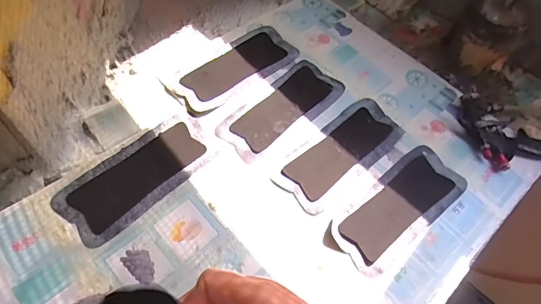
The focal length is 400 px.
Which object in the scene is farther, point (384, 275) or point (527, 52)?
point (527, 52)

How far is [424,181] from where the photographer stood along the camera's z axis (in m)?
0.60

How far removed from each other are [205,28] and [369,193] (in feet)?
1.33

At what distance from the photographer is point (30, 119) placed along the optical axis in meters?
0.48

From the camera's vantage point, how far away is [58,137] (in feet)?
1.75

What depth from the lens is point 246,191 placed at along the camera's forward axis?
0.57m

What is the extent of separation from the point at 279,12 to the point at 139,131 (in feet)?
1.14

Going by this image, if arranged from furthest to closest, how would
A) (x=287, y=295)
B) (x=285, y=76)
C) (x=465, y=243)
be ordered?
(x=285, y=76), (x=465, y=243), (x=287, y=295)

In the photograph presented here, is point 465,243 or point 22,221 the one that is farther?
point 465,243

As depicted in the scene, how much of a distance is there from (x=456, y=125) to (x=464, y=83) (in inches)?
3.75

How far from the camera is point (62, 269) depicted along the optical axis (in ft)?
1.62

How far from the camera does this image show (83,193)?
538mm

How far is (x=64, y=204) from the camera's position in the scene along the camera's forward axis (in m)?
0.53

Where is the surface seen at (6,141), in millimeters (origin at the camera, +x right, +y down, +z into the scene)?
(-304, -12, 463)

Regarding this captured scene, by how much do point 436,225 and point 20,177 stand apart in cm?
55.8

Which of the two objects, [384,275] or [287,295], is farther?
[384,275]

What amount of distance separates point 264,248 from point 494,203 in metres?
0.35

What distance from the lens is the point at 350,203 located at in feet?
1.88

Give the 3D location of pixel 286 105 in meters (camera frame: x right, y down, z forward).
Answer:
(0.025, -0.074, 0.642)

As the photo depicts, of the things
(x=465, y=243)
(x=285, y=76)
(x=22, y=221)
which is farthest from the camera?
(x=285, y=76)

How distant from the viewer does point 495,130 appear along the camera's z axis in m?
0.63

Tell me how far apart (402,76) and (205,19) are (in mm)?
365

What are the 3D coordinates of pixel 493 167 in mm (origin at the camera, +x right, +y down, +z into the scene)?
(338, 23, 611)
